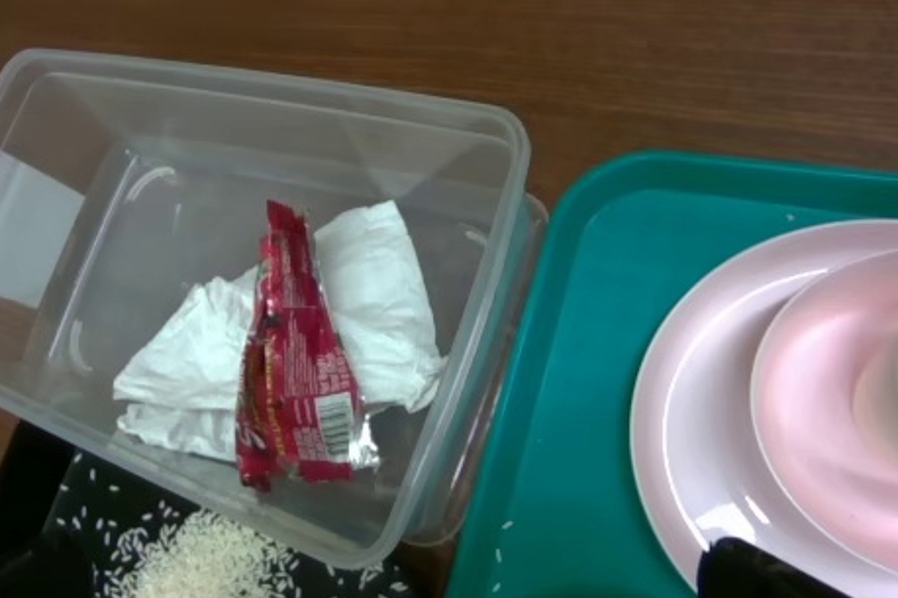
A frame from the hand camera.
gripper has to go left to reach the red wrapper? Yes.
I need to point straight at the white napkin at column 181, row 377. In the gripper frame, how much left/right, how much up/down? Left 10.7 centimeters, down 8.4 centimeters.
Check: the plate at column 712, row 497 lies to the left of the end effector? No.
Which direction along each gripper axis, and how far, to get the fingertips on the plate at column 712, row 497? Right 13.7 centimeters, down 11.0 centimeters, forward 14.6 centimeters.
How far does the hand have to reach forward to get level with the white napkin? Roughly 20.4 centimeters.
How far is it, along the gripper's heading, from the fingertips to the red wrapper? Roughly 18.2 centimeters.
